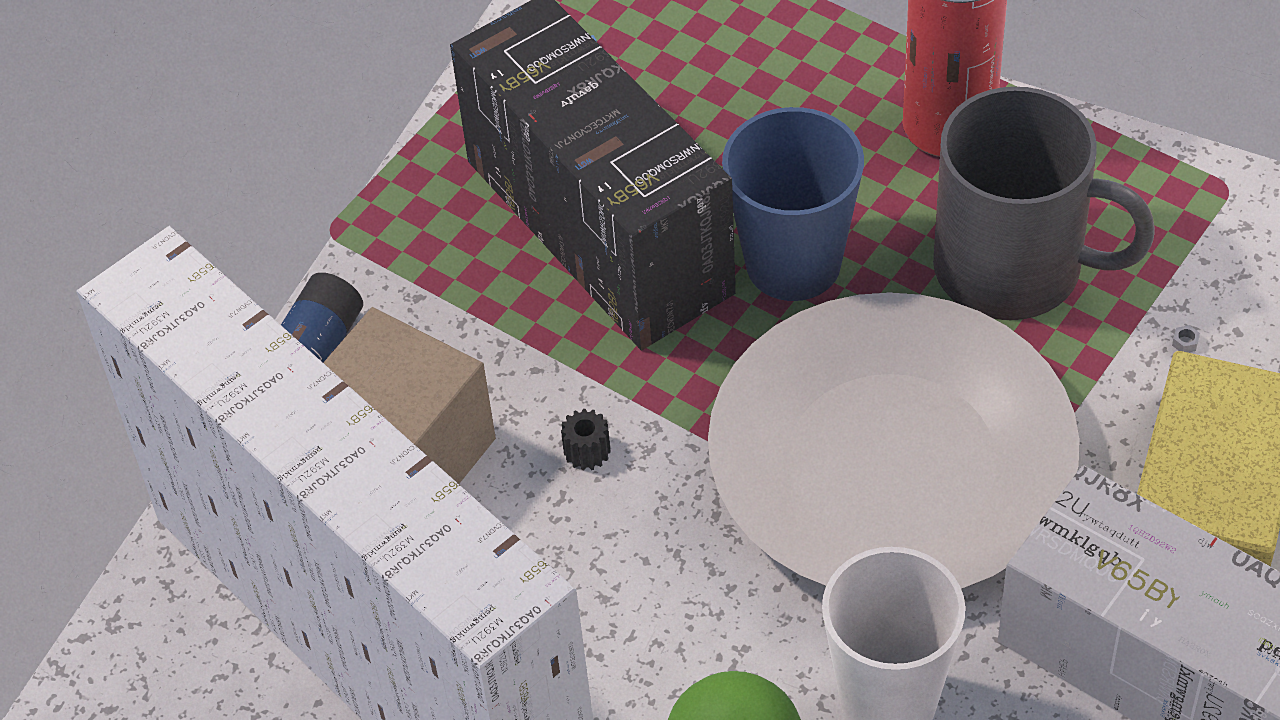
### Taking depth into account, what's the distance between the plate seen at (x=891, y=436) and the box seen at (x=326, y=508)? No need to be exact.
In the real scene, the plate seen at (x=891, y=436) and the box seen at (x=326, y=508) are separated by 0.4 metres, point to point.

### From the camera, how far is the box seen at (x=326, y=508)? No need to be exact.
In this image, the depth of the box seen at (x=326, y=508) is roughly 1.2 metres.

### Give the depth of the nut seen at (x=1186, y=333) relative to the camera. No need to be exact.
Measured from the camera, the nut seen at (x=1186, y=333) is 1.4 metres away.

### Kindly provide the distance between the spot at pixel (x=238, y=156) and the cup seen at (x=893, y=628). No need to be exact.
From the spot at pixel (x=238, y=156) to the cup seen at (x=893, y=628) it is 1.6 metres.

